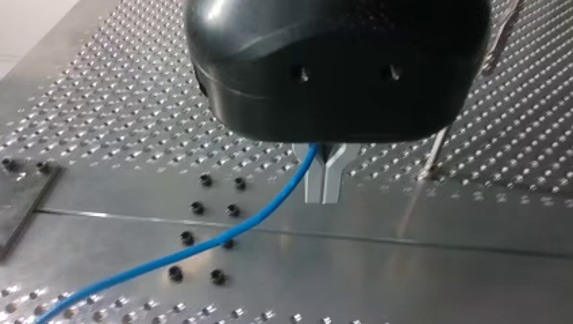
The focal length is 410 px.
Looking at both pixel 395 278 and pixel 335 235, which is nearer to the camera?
pixel 395 278

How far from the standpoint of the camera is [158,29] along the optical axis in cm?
53.6

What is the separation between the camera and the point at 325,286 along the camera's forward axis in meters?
0.295

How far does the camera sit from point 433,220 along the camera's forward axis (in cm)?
33.8

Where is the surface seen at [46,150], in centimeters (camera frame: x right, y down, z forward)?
(-22.7, -2.3, 38.2)

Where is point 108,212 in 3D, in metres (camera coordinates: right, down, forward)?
(-0.147, 0.031, 0.333)

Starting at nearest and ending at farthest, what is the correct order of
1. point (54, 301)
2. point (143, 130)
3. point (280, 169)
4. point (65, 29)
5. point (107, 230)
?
point (54, 301)
point (107, 230)
point (280, 169)
point (143, 130)
point (65, 29)

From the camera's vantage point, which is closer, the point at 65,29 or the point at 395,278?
the point at 395,278

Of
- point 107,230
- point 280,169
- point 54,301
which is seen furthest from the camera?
point 280,169

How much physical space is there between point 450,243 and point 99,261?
267 millimetres

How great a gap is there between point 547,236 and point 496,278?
0.067 metres

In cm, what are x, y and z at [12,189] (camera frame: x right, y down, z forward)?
(-23.0, 1.2, 33.9)

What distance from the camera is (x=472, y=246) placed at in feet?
1.058

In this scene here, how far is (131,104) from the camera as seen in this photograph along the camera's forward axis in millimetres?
429

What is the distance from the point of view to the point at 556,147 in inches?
15.81

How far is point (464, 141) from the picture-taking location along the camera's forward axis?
0.405 meters

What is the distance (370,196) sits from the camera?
0.354 metres

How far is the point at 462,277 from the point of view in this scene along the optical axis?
30.3cm

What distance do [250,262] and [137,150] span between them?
0.532 ft

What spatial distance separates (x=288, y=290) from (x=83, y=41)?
41.6 cm

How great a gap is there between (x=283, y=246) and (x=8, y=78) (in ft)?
1.207

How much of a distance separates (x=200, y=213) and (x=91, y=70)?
0.820ft

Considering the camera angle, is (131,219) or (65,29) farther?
(65,29)
